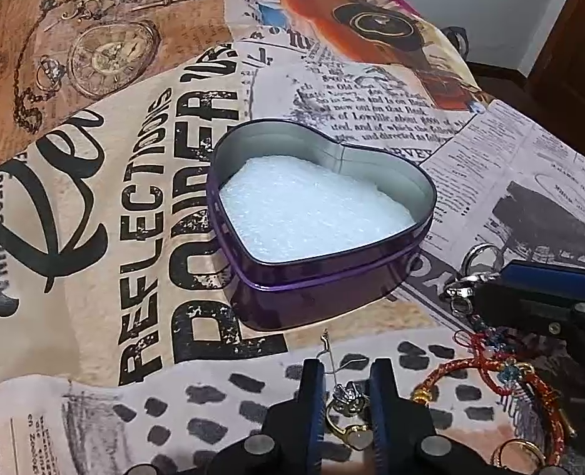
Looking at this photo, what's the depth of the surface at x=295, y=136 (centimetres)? It's 19.0 cm away.
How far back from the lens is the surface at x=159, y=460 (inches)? About 3.9 in from the camera.
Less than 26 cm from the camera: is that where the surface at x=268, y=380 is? yes
